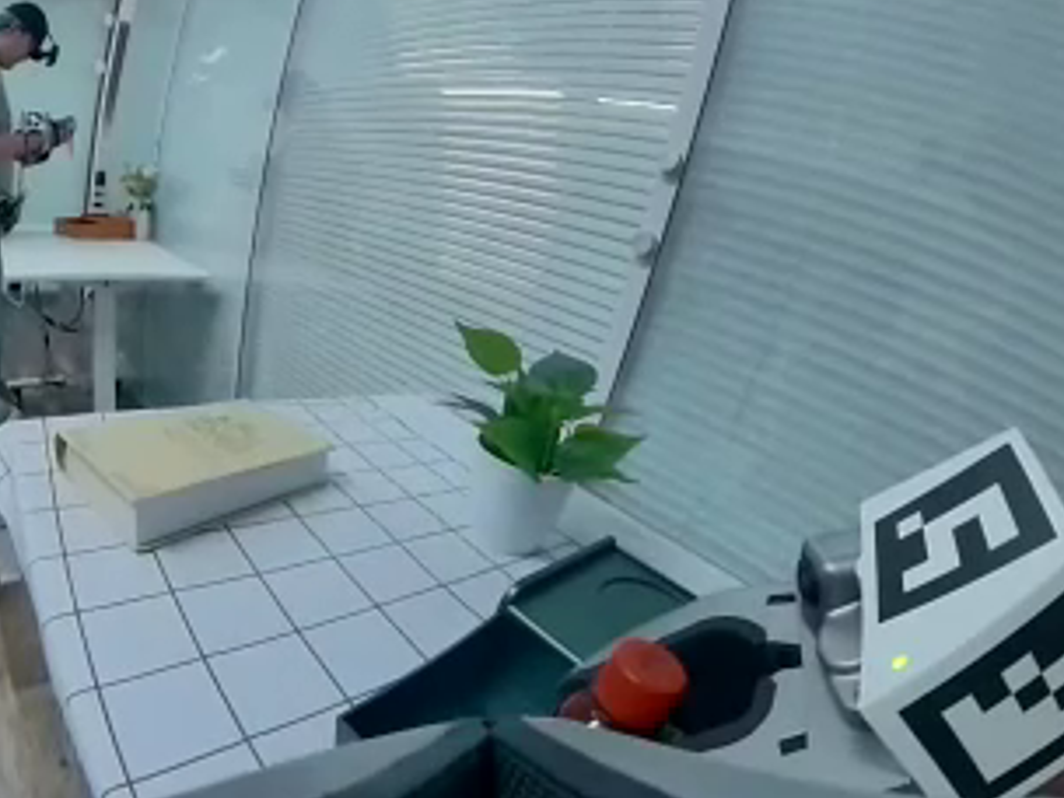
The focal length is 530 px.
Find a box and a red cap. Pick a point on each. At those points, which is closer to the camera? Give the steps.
Box: pixel (561, 607), depth ~ 34.4 cm
Red cap: pixel (638, 684), depth ~ 17.4 cm
Depths: 17.4 < 34.4
Answer: red cap
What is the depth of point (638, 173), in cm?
61.2
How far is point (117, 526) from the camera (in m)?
0.376
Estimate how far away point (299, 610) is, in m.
0.368
